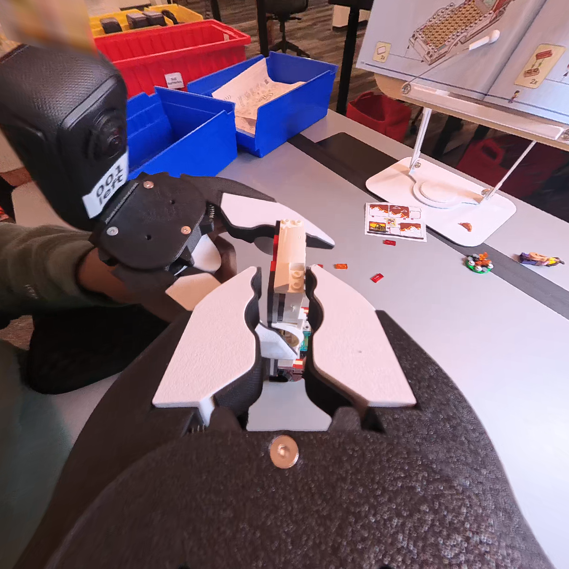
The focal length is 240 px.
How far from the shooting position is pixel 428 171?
0.480 meters

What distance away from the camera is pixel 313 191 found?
46.6 cm

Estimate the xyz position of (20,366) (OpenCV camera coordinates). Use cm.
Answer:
(-30.7, 9.5, 27.7)

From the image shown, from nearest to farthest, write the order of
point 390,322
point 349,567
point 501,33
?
point 349,567, point 390,322, point 501,33

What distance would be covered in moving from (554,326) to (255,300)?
408mm

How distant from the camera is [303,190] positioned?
18.44 inches

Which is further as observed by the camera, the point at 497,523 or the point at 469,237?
the point at 469,237

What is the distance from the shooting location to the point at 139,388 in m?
0.066

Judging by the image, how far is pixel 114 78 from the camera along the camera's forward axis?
9.0 centimetres

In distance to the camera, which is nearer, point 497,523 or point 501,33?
point 497,523

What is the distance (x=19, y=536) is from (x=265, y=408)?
0.194 meters

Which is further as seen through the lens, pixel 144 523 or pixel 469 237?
pixel 469 237

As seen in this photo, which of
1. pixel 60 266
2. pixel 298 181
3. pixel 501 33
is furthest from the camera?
pixel 298 181

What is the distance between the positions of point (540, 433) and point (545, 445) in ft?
0.034

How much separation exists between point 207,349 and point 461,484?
0.229ft

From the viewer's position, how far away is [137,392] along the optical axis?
6.5 centimetres

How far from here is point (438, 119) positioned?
2.145 m

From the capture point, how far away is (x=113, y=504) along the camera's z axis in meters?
0.043

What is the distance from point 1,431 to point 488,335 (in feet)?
1.641

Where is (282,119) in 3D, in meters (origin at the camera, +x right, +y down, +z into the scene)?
(-0.004, -0.356, 0.514)

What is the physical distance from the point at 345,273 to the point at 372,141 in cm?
39.7

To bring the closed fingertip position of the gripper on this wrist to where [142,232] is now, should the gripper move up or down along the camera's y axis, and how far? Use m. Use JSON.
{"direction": "up", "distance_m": 0.024}

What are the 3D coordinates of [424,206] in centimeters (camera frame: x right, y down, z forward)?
(25.1, -14.0, 42.8)

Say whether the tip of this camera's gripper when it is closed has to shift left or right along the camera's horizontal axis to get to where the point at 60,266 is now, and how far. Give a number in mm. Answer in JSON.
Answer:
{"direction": "left", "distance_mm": 192}

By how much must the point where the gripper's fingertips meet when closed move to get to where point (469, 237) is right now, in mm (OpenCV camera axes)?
(298, -68, 239)

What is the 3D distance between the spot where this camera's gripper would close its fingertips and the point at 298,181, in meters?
0.397

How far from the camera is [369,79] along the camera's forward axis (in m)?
2.762
